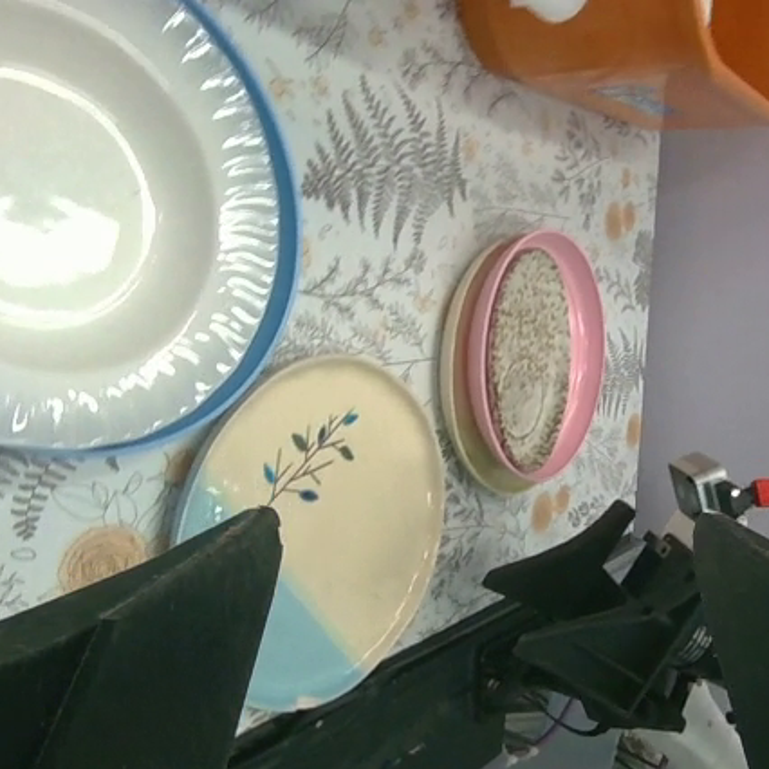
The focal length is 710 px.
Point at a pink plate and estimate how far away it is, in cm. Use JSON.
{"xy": [587, 324], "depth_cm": 62.1}
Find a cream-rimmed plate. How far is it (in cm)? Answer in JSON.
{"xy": [331, 443], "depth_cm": 41.4}
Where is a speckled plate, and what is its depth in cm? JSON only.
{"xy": [475, 455], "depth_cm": 52.8}
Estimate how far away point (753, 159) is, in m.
0.784
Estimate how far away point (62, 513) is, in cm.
29.8
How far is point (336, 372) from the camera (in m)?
0.412
